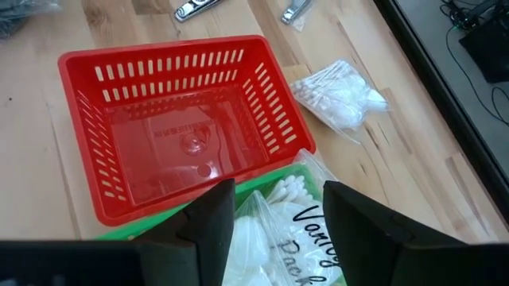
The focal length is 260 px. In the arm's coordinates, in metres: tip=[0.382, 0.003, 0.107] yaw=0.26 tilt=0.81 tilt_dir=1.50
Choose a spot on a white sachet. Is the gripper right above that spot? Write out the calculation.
White sachet: at (277, 230)
Going straight down, the gripper lands at: (238, 210)
Gap right in the image ≈ 0.027 m
Gap up in the image ≈ -0.012 m
Image right, in the arm's axes = (cos(yaw), sin(yaw)) = (cos(0.26), sin(0.26)) = (0.966, 0.257)
Image up, in the arm's axes = (-sin(yaw), cos(yaw)) = (-0.257, 0.966)
Move = gap right × image right + gap up × image up = 0.027 × (0.966, 0.257) + (-0.012) × (-0.257, 0.966) = (0.029, -0.005) m
Target = tip + move = (0.382, 0.003) + (0.029, -0.005) = (0.411, -0.002) m
Length of the move = √(0.029² + (-0.005)²) = 0.029 m
Lined up (within 0.02 m)? 0.029 ≥ 0.02, so no
